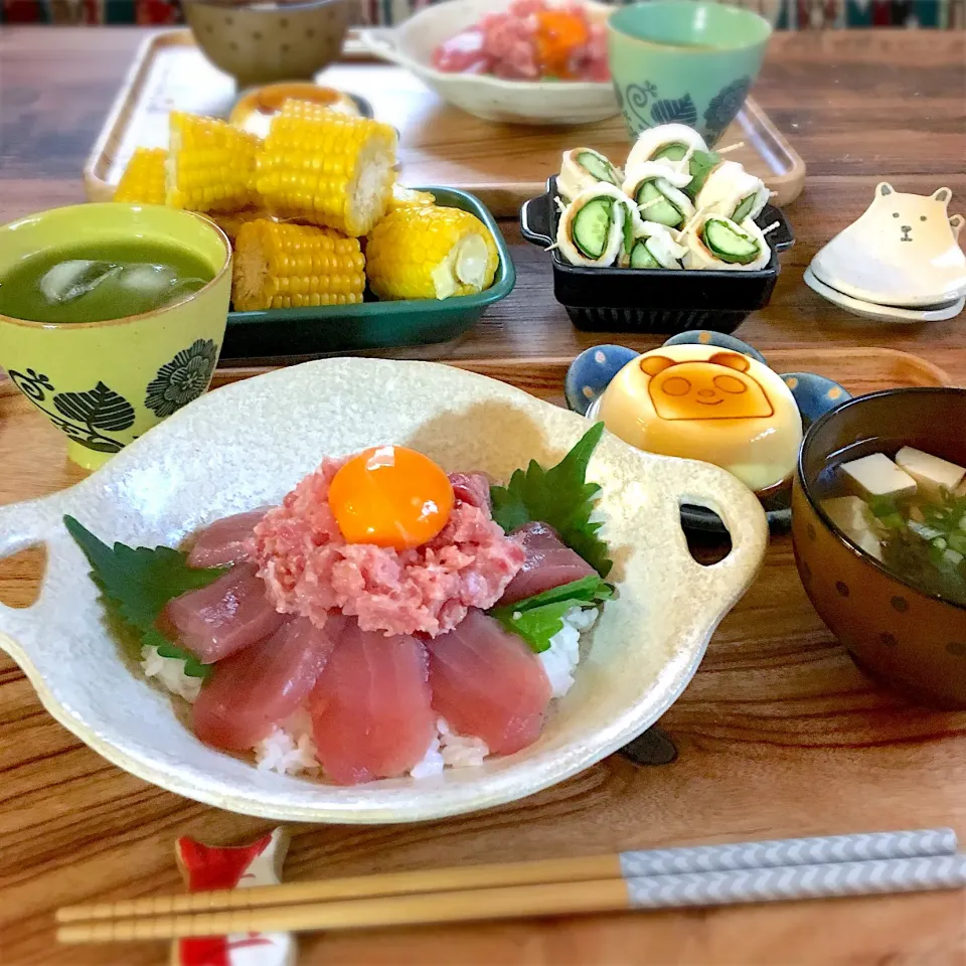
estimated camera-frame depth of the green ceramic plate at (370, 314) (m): 0.52
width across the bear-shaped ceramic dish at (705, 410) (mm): 84
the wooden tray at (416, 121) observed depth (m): 0.75
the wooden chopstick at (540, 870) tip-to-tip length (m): 0.23
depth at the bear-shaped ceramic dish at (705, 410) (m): 0.46
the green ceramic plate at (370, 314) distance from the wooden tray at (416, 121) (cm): 27
